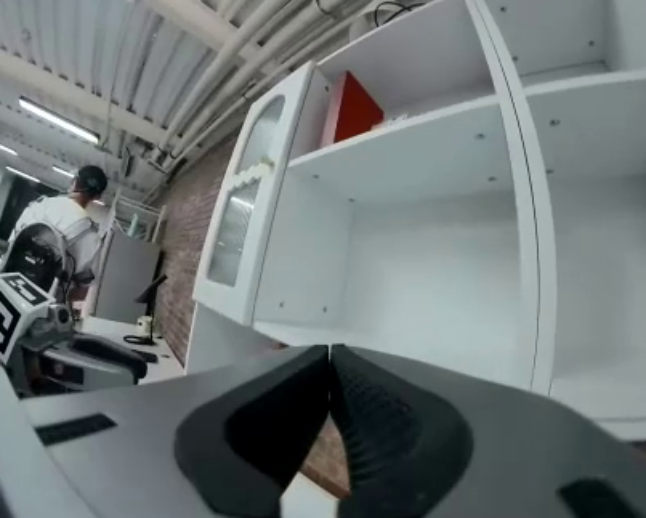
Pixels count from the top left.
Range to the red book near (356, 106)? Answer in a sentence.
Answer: The depth of the red book near (356, 106) is 50.4 centimeters.
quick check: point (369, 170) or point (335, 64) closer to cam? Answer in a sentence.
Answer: When point (369, 170) and point (335, 64) are compared by distance to the camera, the closer is point (369, 170).
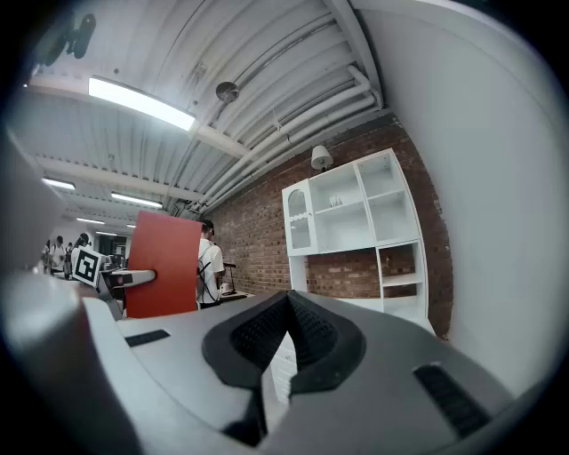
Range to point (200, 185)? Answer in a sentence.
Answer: The depth of point (200, 185) is 272.0 centimeters.
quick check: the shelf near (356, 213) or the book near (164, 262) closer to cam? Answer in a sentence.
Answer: When the shelf near (356, 213) and the book near (164, 262) are compared by distance to the camera, the closer is the book.
